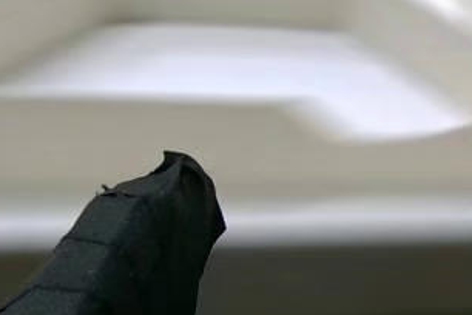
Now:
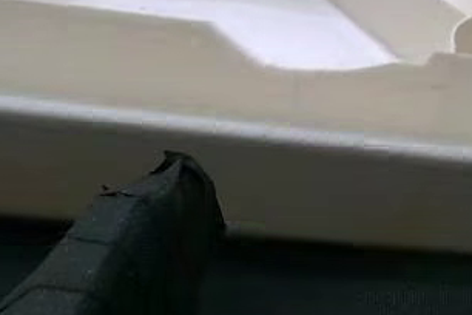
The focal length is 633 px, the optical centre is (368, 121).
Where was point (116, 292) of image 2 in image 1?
on the gripper
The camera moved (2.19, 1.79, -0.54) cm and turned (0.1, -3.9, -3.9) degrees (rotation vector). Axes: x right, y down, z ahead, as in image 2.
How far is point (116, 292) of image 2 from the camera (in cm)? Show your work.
Same point in image 1: it moves with the camera, so can't triangulate
Estimated depth ~ 6.7 cm
